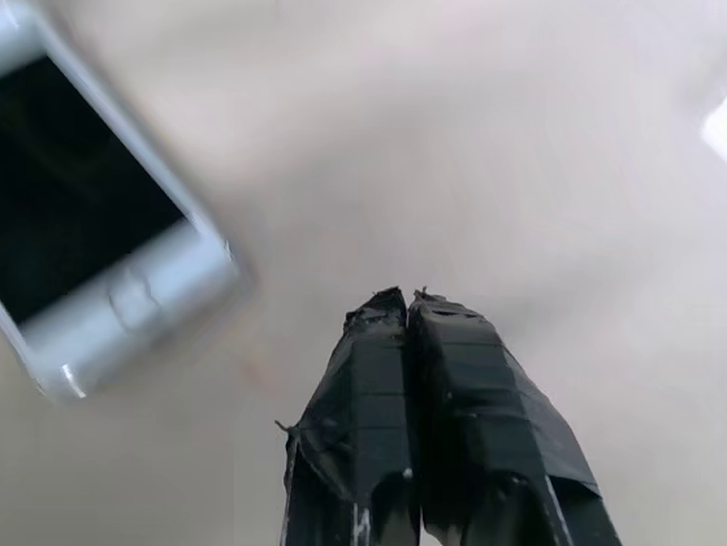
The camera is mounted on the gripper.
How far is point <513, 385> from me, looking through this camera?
It's 6.6 cm away.
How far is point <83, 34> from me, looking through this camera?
It's 16.5 cm away.
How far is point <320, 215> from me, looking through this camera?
It's 14.8 cm away.
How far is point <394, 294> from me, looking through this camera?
It's 9.6 cm away.
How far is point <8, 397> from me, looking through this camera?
It's 12.4 cm away.
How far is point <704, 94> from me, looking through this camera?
It's 17.9 cm away.
